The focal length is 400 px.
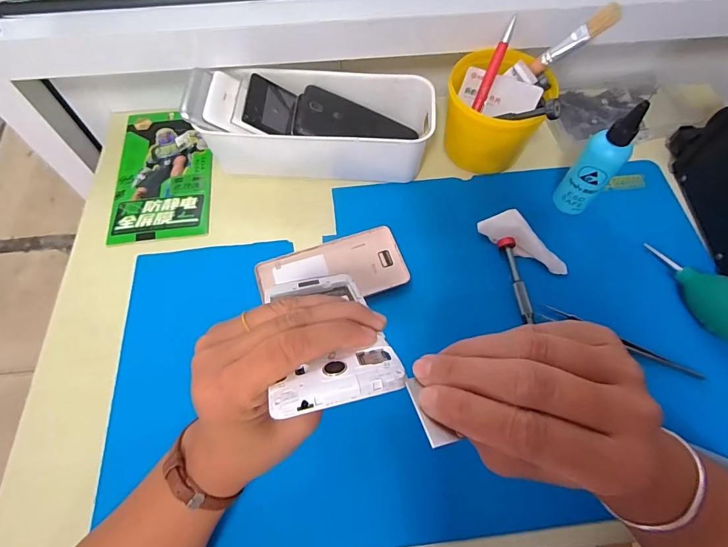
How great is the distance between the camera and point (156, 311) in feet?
1.310

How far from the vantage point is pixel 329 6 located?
495 millimetres

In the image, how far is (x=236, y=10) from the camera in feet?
1.542

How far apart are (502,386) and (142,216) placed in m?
0.419

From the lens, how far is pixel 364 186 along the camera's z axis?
0.465m

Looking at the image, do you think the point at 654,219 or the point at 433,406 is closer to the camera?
the point at 433,406

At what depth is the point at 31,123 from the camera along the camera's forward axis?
0.464m

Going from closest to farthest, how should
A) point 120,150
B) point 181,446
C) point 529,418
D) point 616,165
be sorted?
point 529,418
point 181,446
point 616,165
point 120,150

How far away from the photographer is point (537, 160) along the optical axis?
0.485 metres

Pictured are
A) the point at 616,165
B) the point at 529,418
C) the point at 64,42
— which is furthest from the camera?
the point at 64,42

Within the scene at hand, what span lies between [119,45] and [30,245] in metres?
1.154

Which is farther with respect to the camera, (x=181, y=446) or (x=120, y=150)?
(x=120, y=150)

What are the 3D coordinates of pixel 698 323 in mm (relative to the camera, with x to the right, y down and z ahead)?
(321, 47, 385)

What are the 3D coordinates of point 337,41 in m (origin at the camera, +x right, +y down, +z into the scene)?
(-0.035, -0.301, 0.511)

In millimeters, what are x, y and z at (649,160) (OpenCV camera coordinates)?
(350, -139, 486)

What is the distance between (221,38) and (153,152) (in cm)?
15.9

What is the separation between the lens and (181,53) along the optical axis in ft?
1.523

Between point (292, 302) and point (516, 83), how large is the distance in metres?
0.357

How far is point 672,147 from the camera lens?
0.481 meters

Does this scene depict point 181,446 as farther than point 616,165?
No

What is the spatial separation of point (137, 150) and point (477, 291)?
0.429 m

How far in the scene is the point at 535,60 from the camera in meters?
0.409

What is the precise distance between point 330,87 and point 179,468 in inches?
15.21
